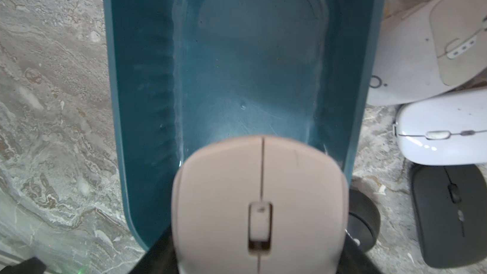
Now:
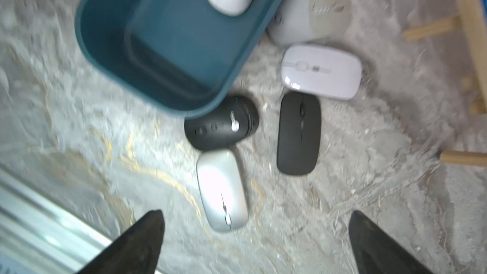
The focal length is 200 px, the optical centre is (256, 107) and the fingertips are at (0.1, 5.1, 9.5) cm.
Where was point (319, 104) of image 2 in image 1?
[478, 168]
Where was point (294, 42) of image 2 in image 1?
[413, 101]
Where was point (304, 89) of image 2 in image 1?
[451, 163]
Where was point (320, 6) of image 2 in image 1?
[460, 40]
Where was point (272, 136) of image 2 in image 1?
[403, 220]
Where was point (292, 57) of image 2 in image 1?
[414, 123]
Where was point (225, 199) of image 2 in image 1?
out of view
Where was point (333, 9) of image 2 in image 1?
[483, 28]
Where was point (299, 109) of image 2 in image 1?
[448, 192]
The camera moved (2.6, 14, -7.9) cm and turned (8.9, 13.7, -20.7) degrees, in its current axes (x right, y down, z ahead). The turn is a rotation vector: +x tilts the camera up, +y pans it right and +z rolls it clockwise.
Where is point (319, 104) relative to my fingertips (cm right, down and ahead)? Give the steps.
In image 1: (478, 168)
Lens distortion: small
Without the rotation = (478, 168) rotated by (-8.9, -13.7, 20.7) degrees = (371, 248)
Parallax in y = 248 - 104 = 144 px
Pixels from centre = 248 - 107 = 141 px
Depth = (focal length * move down - pixels from centre * move ahead) / parallax = (200 * 14 - 141 * (-7.9)) / 144 = (2800 - (-1113.9)) / 144 = 3913.9 / 144 = 27.2 cm
Right of the camera = (x - centre x) * depth / focal length = (319 - 256) * 27.2 / 200 = 8.6 cm
Down from the camera = (y - centre y) * depth / focal length = (104 - 107) * 27.2 / 200 = -0.4 cm
Offset = (right, down, depth) - fingertips = (8.6, -0.4, 27.2) - (0.1, 5.1, 9.5) = (8.5, -5.5, 17.7) cm
Between the fingers? no
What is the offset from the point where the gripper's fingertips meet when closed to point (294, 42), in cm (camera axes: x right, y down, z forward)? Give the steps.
In image 1: (413, 101)
Lens distortion: small
Without the rotation = (413, 101) rotated by (-8.9, -13.7, 20.7) degrees = (339, 172)
Parallax in y = 172 - 42 = 130 px
Pixels from centre = 172 - 107 = 65 px
Depth = (focal length * move down - pixels from centre * move ahead) / parallax = (200 * 14 - 65 * (-7.9)) / 130 = (2800 - (-513.5)) / 130 = 3313.5 / 130 = 25.5 cm
Right of the camera ~ 4.9 cm
Down from the camera ~ -7.8 cm
Offset = (right, down, depth) - fingertips = (4.9, -7.8, 25.5) - (0.1, 5.1, 9.5) = (4.8, -12.9, 16.0) cm
Between the fingers? no
